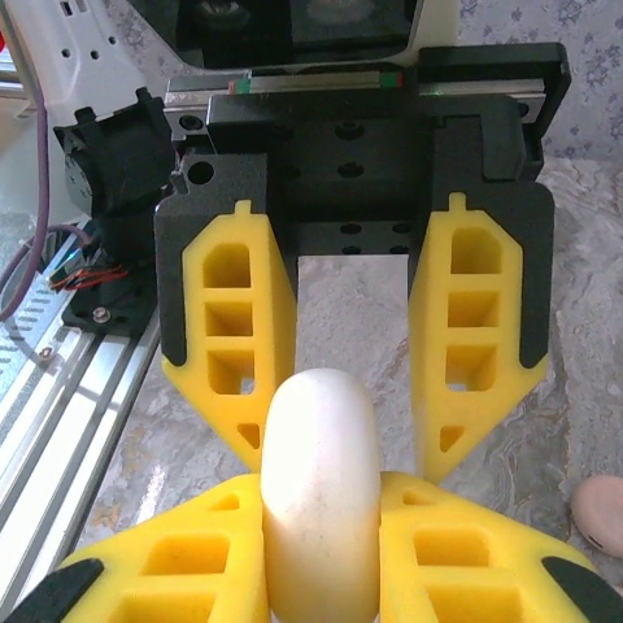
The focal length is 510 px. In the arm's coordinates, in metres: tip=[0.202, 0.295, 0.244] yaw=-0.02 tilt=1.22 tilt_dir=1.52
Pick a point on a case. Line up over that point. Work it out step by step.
Case: at (321, 480)
Spot straight below the gripper: (321, 503)
Error right in the picture ~ -0.002 m
Error up in the picture ~ -0.005 m, after correcting for the viewing angle (in raw pixels, the point is above the landing spot)
Picture right, in the arm's axes = (cos(yaw), sin(yaw)) = (cos(-0.02), sin(-0.02)) = (1.000, -0.020)
Picture up, in the arm's axes = (-sin(yaw), cos(yaw)) = (0.020, 1.000)
Move = error right * picture right + error up * picture up = -0.002 * (1.000, -0.020) + (-0.005) * (0.020, 1.000) = (-0.002, -0.005) m
Target = tip + move = (0.202, 0.295) + (-0.002, -0.005) = (0.200, 0.290) m
Length of the move = sqrt((-0.002)**2 + (-0.005)**2) = 0.005 m
Already lined up (within 0.02 m)? 0.005 < 0.02, so yes
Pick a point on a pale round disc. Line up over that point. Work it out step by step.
Pale round disc: at (614, 515)
Spot straight below the gripper: (321, 503)
Error right in the picture ~ 0.193 m
Error up in the picture ~ 0.082 m, after correcting for the viewing angle (in raw pixels, the point is below the landing spot)
Picture right, in the arm's axes = (cos(yaw), sin(yaw)) = (cos(-0.02), sin(-0.02)) = (1.000, -0.020)
Picture up, in the arm's axes = (-sin(yaw), cos(yaw)) = (0.020, 1.000)
Move = error right * picture right + error up * picture up = 0.193 * (1.000, -0.020) + 0.082 * (0.020, 1.000) = (0.195, 0.078) m
Target = tip + move = (0.202, 0.295) + (0.195, 0.078) = (0.397, 0.373) m
Length of the move = sqrt(0.195**2 + 0.078**2) = 0.210 m
Already lined up (within 0.02 m)? 0.210 >= 0.02, so no
